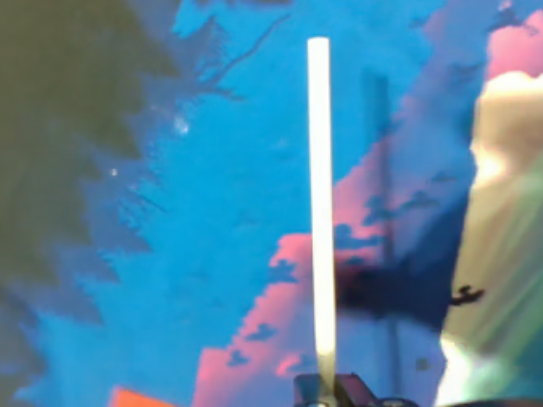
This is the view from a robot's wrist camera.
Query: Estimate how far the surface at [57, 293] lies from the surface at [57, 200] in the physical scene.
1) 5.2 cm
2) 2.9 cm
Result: 1)
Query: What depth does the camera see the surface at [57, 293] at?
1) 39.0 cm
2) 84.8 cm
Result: 1)
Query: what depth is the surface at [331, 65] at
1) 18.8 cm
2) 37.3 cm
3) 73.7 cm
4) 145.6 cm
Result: 2)
